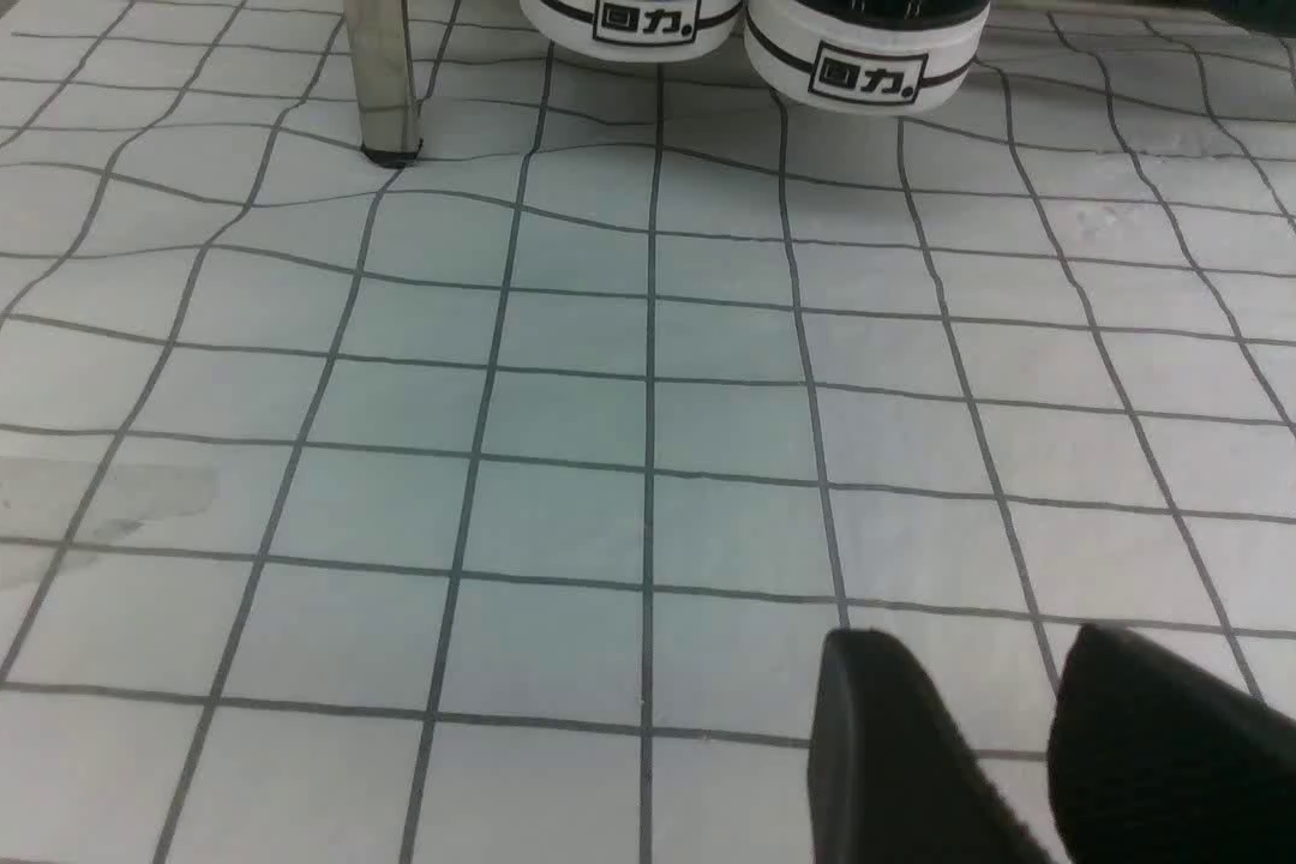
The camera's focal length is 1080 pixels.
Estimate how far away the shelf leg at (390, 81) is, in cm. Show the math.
Actual size: about 2.1 cm
Opposite edges: (355, 86), (414, 79)
Apparent size = sqrt((414 - 355)^2 + (86 - 79)^2) = 59 px
Depth = focal length * actual size / apparent size = 1080 * 2.1 / 59 = 38.4 cm
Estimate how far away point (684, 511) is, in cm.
29.0
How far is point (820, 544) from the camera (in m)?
0.284
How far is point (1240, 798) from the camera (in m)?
0.088
